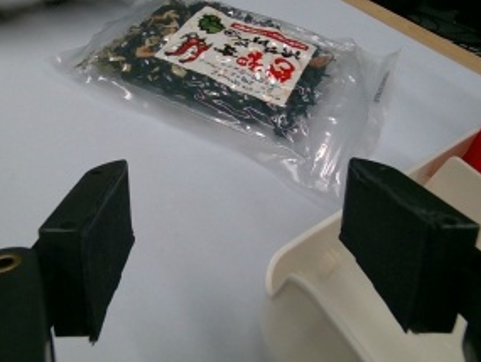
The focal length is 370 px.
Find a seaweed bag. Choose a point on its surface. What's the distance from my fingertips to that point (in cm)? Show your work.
Where the fingertips would meet: at (234, 180), depth ≈ 11.2 cm
Seaweed bag: at (281, 83), depth ≈ 30.8 cm
Ahead = object depth − fingertip depth = 30.8 − 11.2 = 19.6 cm
Right of the fingertips ≈ 5.5 cm
Down from the fingertips ≈ -7.0 cm
Straight-line distance = √(ahead² + right² + down²) = √(19.6² + 5.5² + (-7.0)²) = 21.5 cm
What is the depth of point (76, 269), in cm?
6.8
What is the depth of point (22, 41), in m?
0.362
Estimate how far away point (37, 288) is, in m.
0.057
